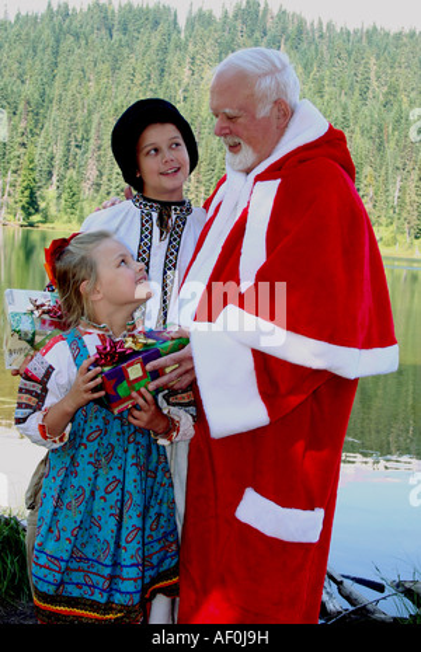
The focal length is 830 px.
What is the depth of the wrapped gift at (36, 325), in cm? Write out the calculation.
Opposite edges: (17, 288), (17, 370)
True span ≈ 19.9 cm
Span in the image = 370 - 288 = 82 px
Depth = focal length · true span / span in the image = 830 · 19.9 / 82 = 201.4 cm
